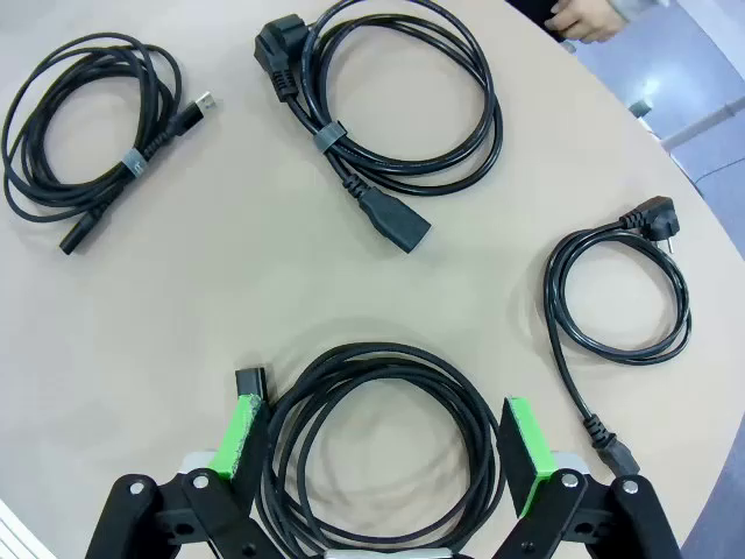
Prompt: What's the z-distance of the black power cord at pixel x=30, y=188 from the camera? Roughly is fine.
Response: 21 cm, roughly.

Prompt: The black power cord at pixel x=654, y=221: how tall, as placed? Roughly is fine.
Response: It's 3 cm tall.

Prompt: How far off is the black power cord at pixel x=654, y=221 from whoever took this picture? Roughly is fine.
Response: Roughly 29 cm from the viewpoint.

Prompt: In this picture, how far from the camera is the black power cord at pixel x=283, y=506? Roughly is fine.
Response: I'd estimate 23 cm.

